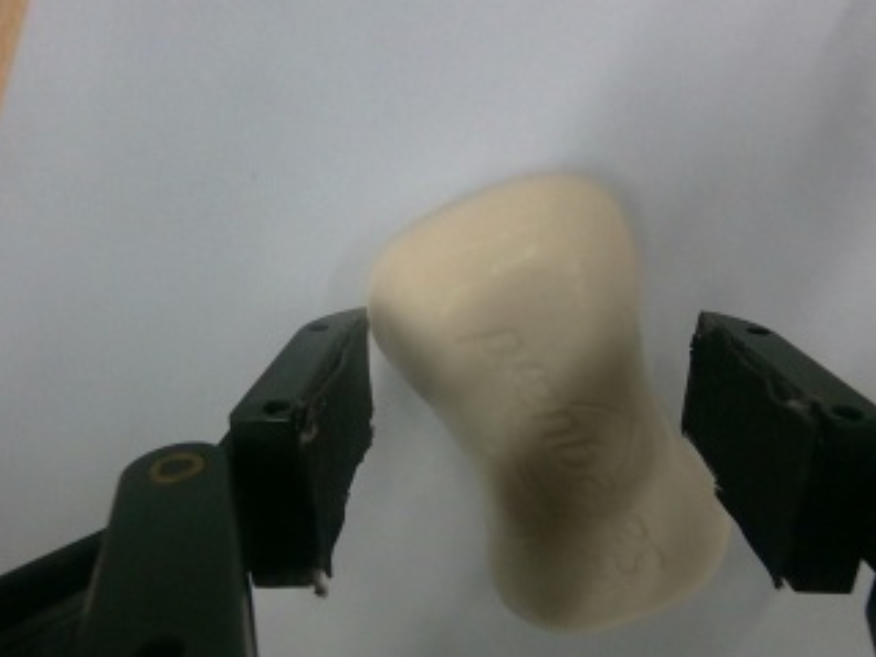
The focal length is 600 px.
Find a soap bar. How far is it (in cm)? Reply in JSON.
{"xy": [505, 288], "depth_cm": 10.0}
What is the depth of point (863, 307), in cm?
12.9
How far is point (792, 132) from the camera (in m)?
0.120
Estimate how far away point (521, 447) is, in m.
0.105
